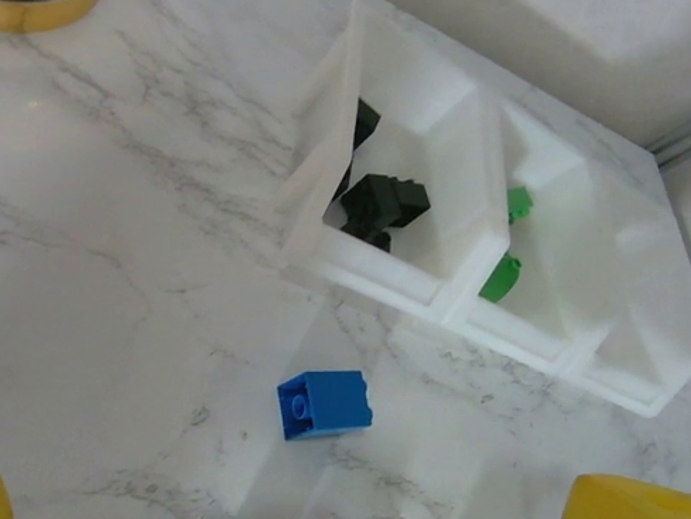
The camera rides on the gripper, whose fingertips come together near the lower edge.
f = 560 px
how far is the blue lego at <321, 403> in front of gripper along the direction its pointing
16.6 centimetres

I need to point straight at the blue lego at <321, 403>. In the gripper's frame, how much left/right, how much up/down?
1.7 centimetres right; 10.6 centimetres down

